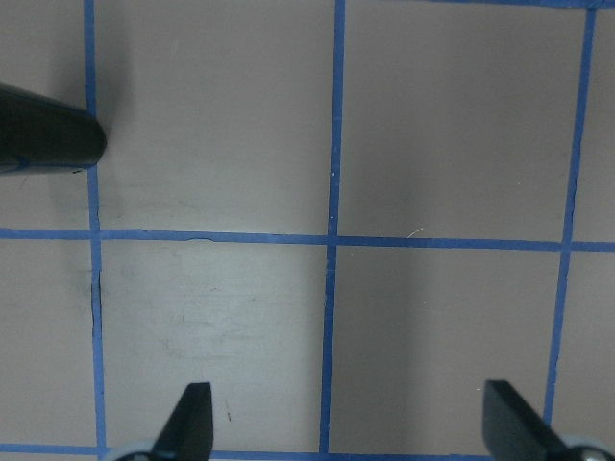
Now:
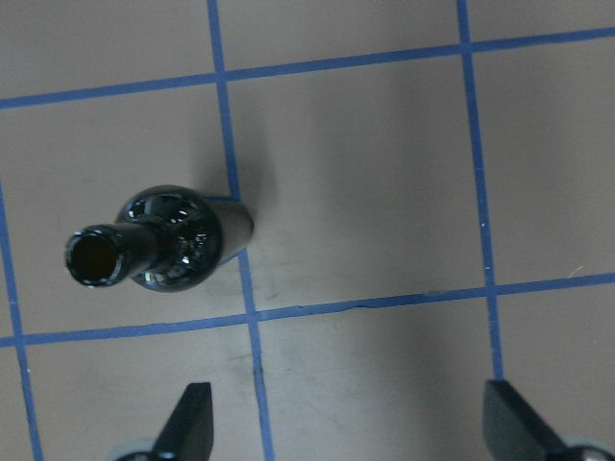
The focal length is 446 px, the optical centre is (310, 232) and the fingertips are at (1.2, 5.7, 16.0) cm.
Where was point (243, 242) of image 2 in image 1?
[93, 156]
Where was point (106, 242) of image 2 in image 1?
out of view
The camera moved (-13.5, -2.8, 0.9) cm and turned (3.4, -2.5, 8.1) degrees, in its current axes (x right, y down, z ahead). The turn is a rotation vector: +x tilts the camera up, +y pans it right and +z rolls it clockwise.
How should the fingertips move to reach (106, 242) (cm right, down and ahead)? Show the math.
In image 1: out of view, so can't triangulate
Estimated depth: about 19.8 cm
Right of the camera = (x - centre x) * depth / focal length = (106 - 310) * 19.8 / 446 = -9.1 cm
Down from the camera = (y - centre y) * depth / focal length = (242 - 232) * 19.8 / 446 = 0.4 cm
Offset = (right, down, depth) - fingertips = (-9.1, 0.4, 19.8) - (1.2, 5.7, 16.0) = (-10.3, -5.3, 3.8) cm
Between the fingers? no
